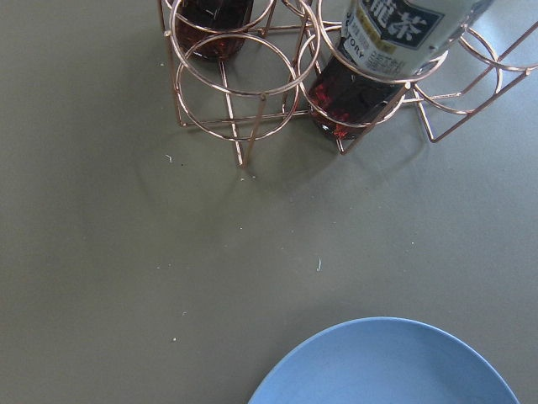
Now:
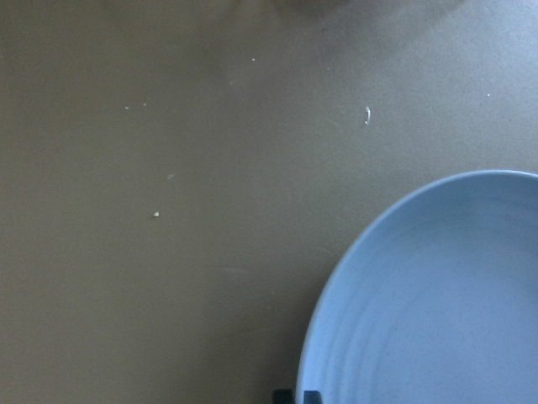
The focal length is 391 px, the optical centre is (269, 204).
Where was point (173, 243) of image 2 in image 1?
[183, 358]
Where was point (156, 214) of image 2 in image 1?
[174, 339]
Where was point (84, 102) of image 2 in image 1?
[132, 265]
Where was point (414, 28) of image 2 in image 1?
[357, 195]
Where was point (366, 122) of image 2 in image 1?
[318, 269]
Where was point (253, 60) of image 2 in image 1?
[241, 228]
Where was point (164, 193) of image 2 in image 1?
[179, 324]
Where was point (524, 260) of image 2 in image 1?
[425, 372]
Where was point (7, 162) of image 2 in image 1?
[86, 306]
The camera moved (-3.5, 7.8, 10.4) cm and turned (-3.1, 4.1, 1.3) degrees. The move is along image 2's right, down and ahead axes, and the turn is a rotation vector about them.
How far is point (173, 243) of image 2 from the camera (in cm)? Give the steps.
In image 1: (183, 358)
Lens distortion: small
With the camera's turn undone = (183, 358) rotated by (3.1, -4.1, -1.3) degrees = (158, 339)
Shift in y = 339 - 243 = 96 px
Pixels from centre = 339 - 204 = 135 px
Depth = (focal length × move down - pixels from centre × move ahead) / shift = (391 × 7.8 - 135 × 10.4) / 96 = (3049.8 - 1404) / 96 = 1645.8 / 96 = 17.1 cm
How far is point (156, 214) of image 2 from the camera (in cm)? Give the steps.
In image 1: (174, 339)
Lens distortion: small
With the camera's turn undone = (174, 339) rotated by (3.1, -4.1, -1.3) degrees = (149, 321)
Shift in y = 321 - 214 = 107 px
Pixels from centre = 321 - 204 = 117 px
Depth = (focal length × move down - pixels from centre × move ahead) / shift = (391 × 7.8 - 117 × 10.4) / 107 = (3049.8 - 1216.8) / 107 = 1833 / 107 = 17.1 cm
